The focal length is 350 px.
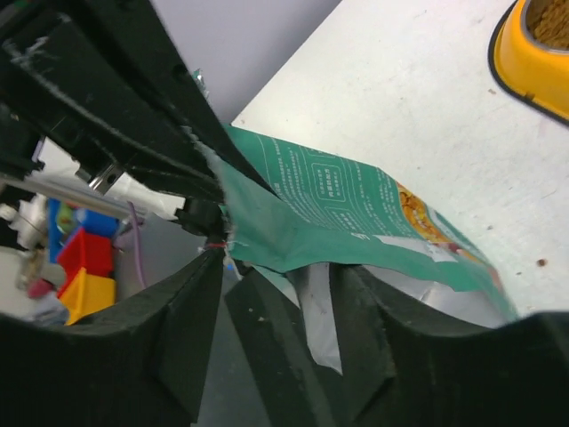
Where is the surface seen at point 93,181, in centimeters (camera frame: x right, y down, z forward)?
(-9.9, -1.6, 18.2)

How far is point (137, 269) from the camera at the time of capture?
0.82m

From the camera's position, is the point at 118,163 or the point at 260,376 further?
the point at 260,376

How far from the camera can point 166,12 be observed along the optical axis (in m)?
0.63

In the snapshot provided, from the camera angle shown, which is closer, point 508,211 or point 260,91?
point 508,211

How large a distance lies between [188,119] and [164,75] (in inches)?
0.76

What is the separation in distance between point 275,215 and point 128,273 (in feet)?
2.54

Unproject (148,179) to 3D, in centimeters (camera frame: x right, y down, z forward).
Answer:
(-7.2, -1.8, 18.8)

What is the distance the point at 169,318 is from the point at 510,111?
1.608ft

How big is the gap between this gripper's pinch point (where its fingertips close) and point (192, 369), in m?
0.06

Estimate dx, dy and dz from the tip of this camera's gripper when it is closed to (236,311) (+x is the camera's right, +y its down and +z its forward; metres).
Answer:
(-0.077, 0.151, 0.448)

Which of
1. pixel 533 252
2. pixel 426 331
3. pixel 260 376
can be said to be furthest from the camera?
pixel 260 376

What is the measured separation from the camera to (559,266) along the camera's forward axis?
1.159 ft

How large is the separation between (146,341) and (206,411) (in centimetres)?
59.6

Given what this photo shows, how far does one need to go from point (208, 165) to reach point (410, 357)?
119mm

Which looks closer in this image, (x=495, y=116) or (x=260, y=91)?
(x=495, y=116)

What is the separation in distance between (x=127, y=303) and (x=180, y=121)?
0.286 ft

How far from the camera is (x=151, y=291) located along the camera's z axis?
0.314 feet

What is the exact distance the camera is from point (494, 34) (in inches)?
18.71

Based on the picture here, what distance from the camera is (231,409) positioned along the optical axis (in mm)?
544

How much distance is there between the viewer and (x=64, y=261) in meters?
0.91

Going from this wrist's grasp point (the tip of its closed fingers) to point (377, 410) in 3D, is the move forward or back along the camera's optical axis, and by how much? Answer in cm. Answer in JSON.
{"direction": "back", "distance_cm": 6.5}

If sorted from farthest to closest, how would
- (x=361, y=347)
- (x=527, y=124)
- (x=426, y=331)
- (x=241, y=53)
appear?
1. (x=241, y=53)
2. (x=527, y=124)
3. (x=361, y=347)
4. (x=426, y=331)

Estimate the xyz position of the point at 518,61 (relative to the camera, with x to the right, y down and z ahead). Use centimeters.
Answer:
(28.4, -18.1, 41.6)

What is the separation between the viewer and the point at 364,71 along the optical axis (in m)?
0.60

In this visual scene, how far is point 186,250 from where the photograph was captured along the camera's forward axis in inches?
29.06

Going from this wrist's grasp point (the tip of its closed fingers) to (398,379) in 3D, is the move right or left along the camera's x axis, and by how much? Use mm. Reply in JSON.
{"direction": "right", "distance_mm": 26}
